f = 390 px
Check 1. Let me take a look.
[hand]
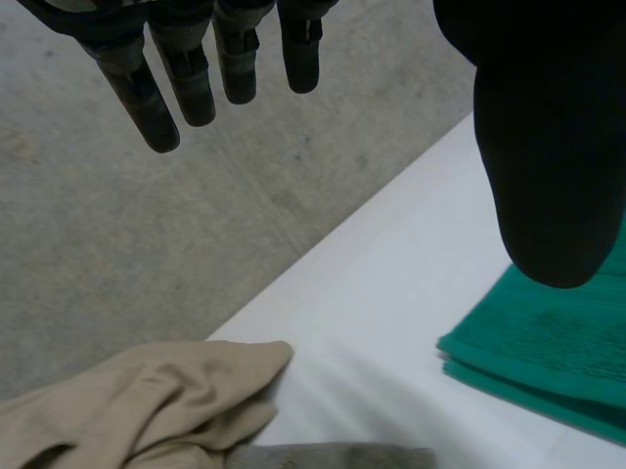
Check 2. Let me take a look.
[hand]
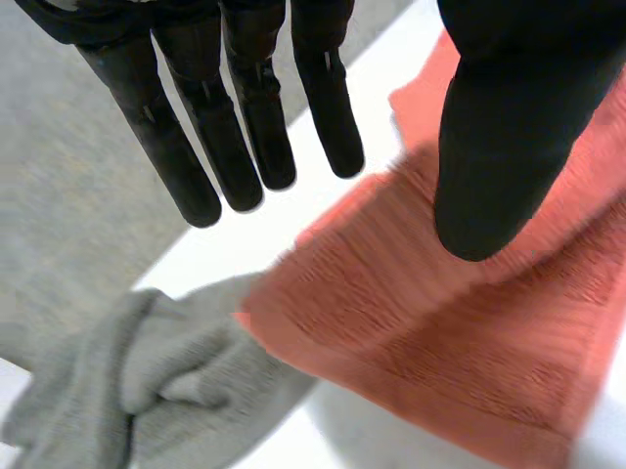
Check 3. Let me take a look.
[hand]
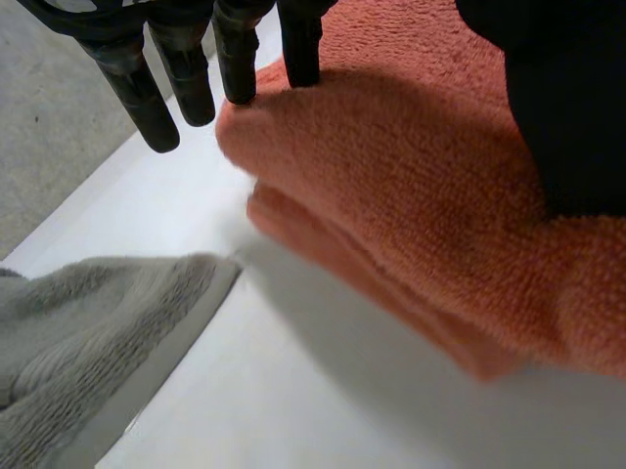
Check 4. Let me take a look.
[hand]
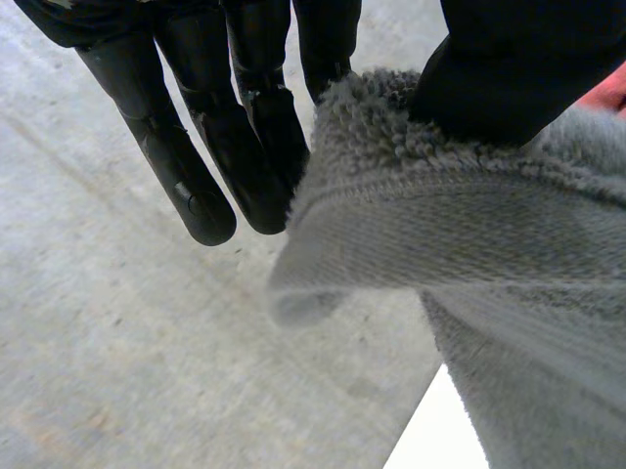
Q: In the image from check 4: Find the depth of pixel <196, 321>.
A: Depth: 24.7 inches.
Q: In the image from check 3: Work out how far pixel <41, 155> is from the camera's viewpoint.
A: The camera is 22.0 inches from pixel <41, 155>.
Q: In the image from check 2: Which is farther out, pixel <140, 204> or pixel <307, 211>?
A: Probably pixel <140, 204>.
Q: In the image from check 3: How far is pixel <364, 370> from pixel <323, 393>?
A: Around 0.7 inches, point to point.
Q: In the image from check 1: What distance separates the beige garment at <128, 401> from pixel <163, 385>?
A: ~1.1 inches
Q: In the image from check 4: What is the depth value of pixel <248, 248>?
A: 26.9 inches, roughly.
